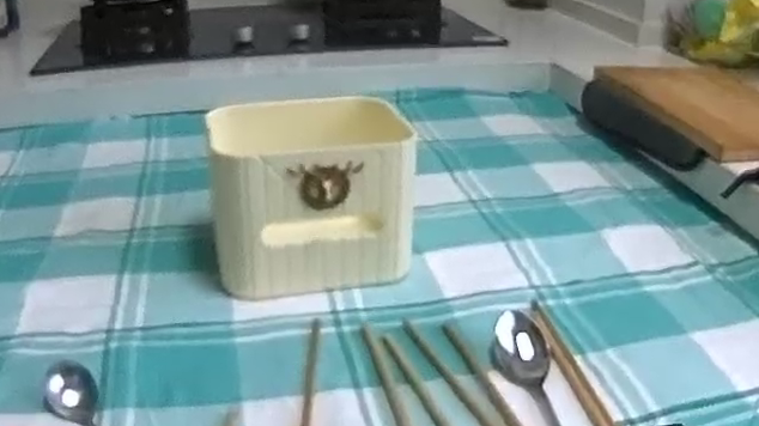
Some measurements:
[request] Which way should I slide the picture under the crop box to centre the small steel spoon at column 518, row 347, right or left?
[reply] left
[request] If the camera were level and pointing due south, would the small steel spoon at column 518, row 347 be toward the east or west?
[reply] west
